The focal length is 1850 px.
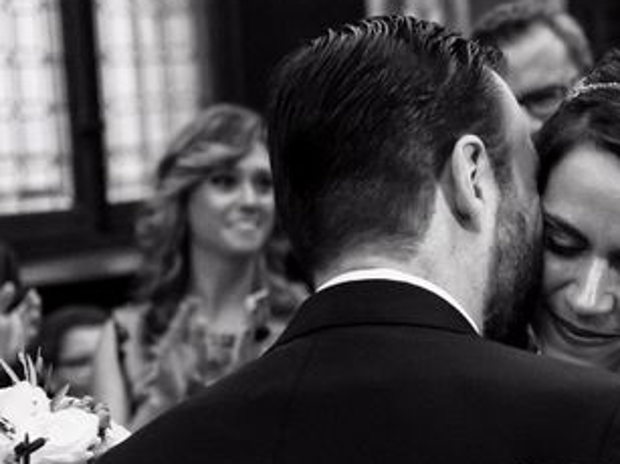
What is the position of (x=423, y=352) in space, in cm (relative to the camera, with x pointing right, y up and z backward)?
(9, -9, -144)

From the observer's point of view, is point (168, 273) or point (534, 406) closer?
point (534, 406)

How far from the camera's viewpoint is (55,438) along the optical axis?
2.17 meters

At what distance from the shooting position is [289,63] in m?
1.56

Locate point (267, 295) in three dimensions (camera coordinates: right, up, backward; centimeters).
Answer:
(-9, -14, -414)

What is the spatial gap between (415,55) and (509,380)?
28 cm

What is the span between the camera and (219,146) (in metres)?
4.17

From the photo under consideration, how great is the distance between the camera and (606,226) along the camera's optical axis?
2.02m

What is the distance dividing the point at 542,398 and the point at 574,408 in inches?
1.0

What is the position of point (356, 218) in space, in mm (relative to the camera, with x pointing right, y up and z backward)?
(38, 11, -1503)

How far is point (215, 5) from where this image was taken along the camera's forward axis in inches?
229

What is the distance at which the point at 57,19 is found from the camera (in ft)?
17.1

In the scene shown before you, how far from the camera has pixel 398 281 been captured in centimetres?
149

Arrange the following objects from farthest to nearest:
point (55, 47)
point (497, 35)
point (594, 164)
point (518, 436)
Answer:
point (55, 47) → point (497, 35) → point (594, 164) → point (518, 436)

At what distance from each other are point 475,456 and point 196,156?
2825 mm

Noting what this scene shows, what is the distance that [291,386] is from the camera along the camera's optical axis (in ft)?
4.81

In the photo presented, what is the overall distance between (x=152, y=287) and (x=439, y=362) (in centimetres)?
277

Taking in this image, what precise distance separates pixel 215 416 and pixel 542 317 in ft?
2.31

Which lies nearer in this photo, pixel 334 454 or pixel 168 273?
pixel 334 454

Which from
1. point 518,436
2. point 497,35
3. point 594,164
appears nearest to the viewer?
point 518,436

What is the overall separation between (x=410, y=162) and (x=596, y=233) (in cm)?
59

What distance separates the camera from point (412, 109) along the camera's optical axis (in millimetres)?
1481

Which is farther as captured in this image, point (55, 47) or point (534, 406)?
point (55, 47)
